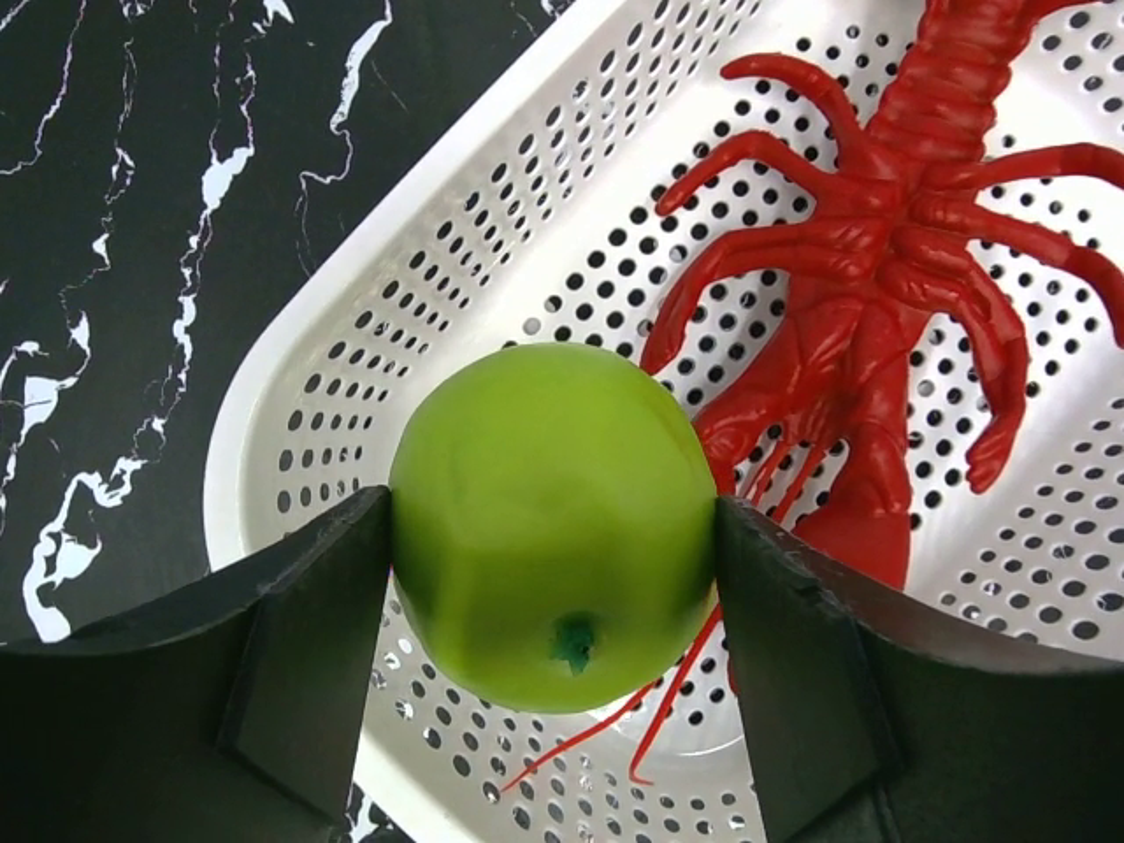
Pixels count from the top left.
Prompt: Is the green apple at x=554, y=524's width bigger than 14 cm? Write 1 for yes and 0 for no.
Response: 0

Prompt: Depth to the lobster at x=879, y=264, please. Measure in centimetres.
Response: 22.6

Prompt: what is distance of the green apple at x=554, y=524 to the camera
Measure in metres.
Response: 0.119

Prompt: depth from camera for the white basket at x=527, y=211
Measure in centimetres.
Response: 23.3

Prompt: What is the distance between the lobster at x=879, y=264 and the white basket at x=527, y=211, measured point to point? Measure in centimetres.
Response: 11.9

